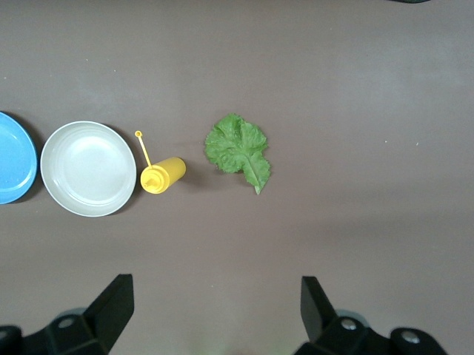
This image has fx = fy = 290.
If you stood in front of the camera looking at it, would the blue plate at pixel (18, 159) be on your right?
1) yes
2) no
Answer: 1
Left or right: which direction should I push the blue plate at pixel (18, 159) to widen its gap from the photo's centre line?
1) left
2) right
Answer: 1
